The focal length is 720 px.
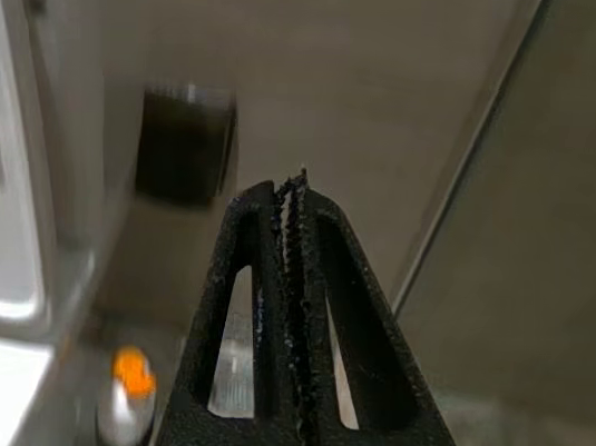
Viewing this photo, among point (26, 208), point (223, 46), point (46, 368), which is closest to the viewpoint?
point (26, 208)

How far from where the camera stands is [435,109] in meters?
0.68

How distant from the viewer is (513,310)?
2.724 ft

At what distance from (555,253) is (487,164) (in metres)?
0.14

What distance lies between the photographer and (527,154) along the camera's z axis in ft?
2.22

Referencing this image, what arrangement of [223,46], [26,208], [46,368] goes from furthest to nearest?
[223,46] > [46,368] > [26,208]

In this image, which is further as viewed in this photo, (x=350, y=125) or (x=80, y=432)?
(x=80, y=432)

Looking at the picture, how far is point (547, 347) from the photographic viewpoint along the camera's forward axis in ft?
2.87

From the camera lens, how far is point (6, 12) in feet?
1.09

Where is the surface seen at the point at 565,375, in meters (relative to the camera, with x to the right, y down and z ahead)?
(0.319, 0.185, 0.904)

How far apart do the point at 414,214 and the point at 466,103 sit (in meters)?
0.14

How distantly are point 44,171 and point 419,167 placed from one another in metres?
0.42

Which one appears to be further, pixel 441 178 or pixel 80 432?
pixel 80 432

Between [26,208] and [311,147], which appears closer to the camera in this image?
[26,208]

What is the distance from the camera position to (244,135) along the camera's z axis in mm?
731

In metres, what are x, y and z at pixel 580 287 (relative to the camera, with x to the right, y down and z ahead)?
(0.295, 0.069, 0.796)

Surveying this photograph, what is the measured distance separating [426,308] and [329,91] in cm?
28.3

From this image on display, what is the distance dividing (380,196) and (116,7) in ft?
1.31

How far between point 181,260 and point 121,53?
0.43 meters

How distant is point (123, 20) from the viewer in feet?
1.48

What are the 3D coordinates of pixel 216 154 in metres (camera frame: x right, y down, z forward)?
(-0.083, -0.068, 0.719)

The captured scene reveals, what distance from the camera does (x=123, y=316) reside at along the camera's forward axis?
0.97 m

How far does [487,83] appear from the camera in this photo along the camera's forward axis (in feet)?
2.16
